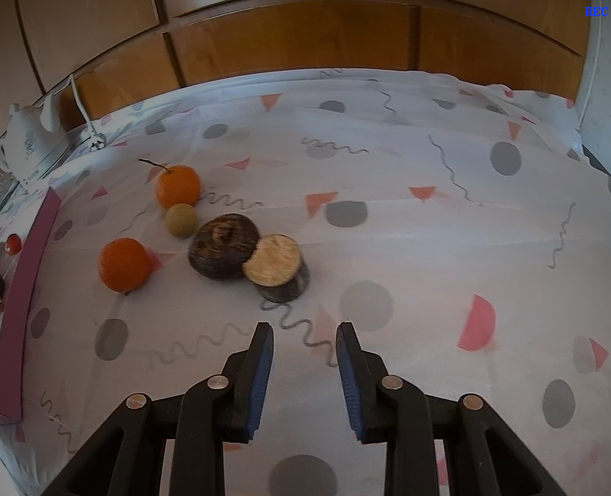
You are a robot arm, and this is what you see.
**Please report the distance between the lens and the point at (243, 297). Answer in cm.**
15.7 centimeters.

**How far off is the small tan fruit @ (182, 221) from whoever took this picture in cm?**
18.3 centimeters.

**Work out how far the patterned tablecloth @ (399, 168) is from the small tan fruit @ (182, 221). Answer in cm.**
18.1 centimeters.

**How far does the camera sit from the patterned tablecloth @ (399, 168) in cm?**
22.2 centimeters.

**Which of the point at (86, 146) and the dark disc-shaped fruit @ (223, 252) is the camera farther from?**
The point at (86, 146).

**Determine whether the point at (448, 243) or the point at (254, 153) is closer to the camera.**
The point at (448, 243).

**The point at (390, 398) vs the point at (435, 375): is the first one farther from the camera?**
No.

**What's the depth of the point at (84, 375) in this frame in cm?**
12.1 centimeters.

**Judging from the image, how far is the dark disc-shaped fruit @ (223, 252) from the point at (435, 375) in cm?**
13.3 centimeters.

